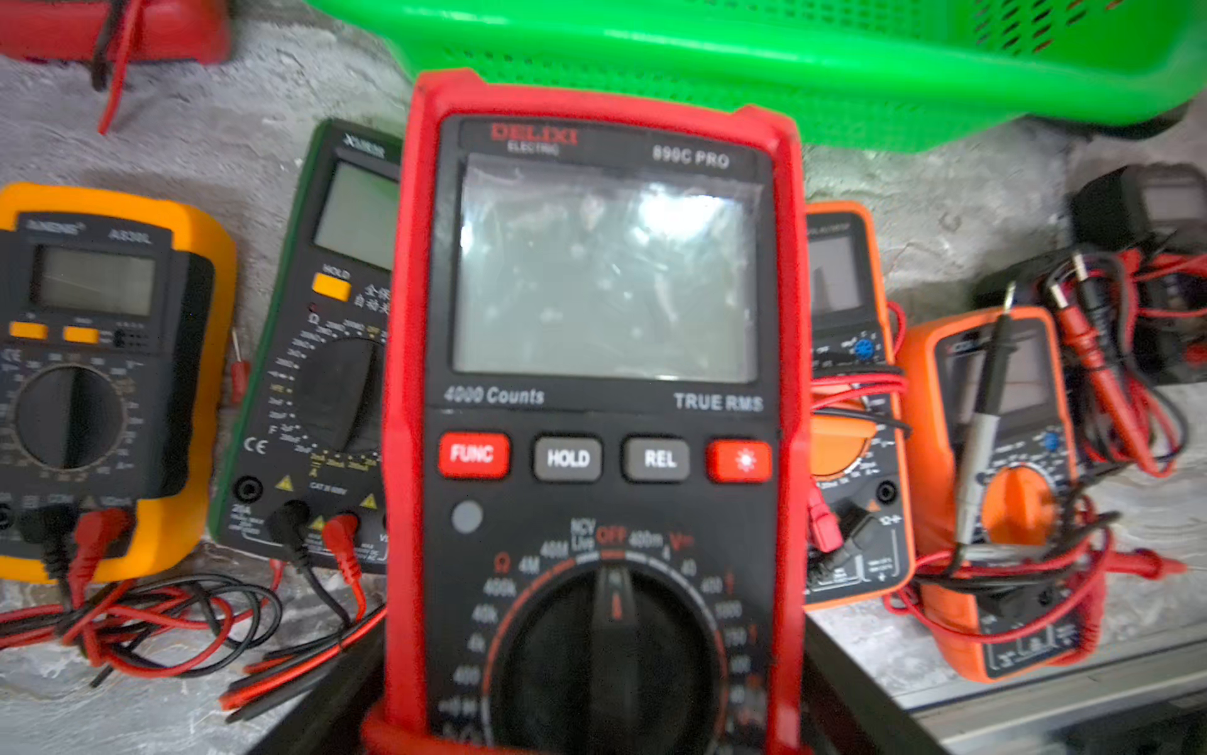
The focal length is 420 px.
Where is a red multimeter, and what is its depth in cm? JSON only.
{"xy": [597, 428], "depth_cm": 7.0}
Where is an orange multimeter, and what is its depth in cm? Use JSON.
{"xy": [1033, 462], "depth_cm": 20.6}
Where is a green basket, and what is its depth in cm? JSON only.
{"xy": [886, 74], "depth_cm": 13.7}
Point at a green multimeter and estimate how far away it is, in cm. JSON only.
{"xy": [307, 433], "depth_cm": 16.6}
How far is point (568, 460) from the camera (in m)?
0.068
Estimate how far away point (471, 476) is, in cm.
6.6
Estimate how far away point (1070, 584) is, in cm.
19.5
